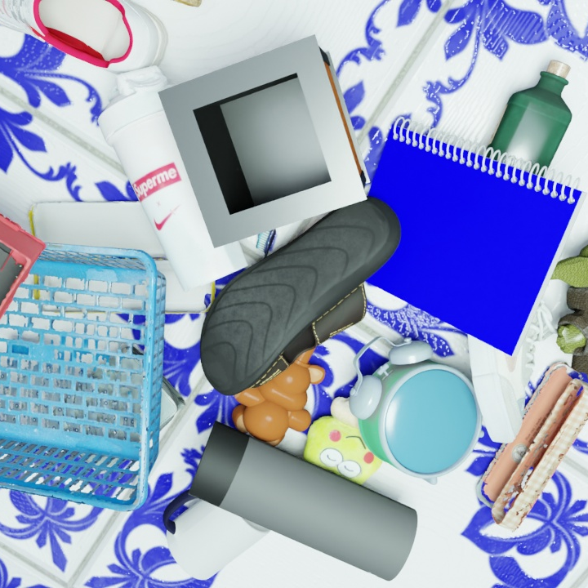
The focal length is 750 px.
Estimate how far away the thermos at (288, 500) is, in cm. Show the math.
Edges: (201, 457), (411, 549)
Real size across the line of sight ~ 24.8 cm
Size in the image = sqrt((411 - 201)**2 + (549 - 457)**2) = 229 px
Depth = focal length * real size / size in the image = 750 * 24.8 / 229 = 81.2 cm
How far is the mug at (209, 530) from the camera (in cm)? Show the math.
Edges: (166, 507), (249, 547)
Real size across the line of sight ~ 10.6 cm
Size in the image = sqrt((249 - 166)**2 + (547 - 507)**2) = 92 px
Depth = focal length * real size / size in the image = 750 * 10.6 / 92 = 86.4 cm
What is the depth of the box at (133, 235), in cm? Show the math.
Edges: (34, 204), (208, 305)
Real size across the line of sight ~ 22.3 cm
Size in the image = sqrt((208 - 34)**2 + (305 - 204)**2) = 201 px
Depth = focal length * real size / size in the image = 750 * 22.3 / 201 = 83.2 cm
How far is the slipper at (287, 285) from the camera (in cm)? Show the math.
Edges: (201, 363), (400, 229)
Real size across the line of sight ~ 25.4 cm
Size in the image = sqrt((400 - 201)**2 + (363 - 229)**2) = 240 px
Depth = focal length * real size / size in the image = 750 * 25.4 / 240 = 79.4 cm
